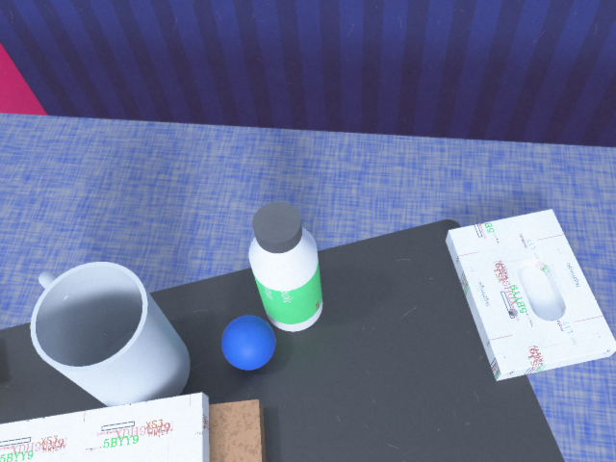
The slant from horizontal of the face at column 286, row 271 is 68 deg.
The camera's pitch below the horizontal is 60 deg.
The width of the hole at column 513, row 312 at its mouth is 0.6 centimeters.
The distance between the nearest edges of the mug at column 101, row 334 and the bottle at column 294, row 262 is 6.7 centimeters.
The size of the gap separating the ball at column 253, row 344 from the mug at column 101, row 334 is 2.8 centimeters.
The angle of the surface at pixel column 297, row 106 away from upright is 0 deg.
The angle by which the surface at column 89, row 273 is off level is 90 deg.
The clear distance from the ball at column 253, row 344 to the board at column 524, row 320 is 15.2 centimeters.
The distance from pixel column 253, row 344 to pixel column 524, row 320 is 19.8 centimeters.
